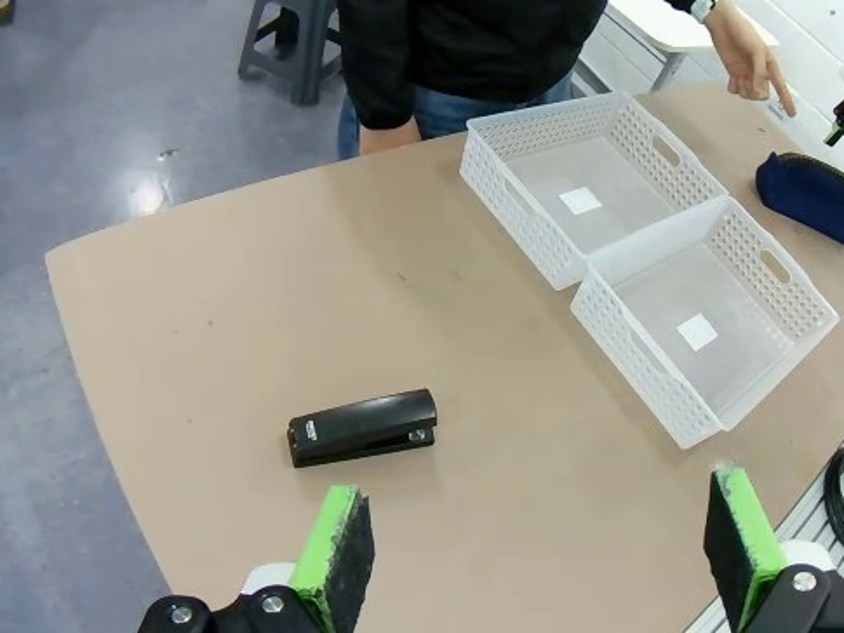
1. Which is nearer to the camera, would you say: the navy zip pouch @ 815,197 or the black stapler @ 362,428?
The black stapler is in front.
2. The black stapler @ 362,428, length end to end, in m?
It measures roughly 0.116 m.
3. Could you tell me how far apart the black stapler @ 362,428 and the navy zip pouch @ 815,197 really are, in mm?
772 mm or so.
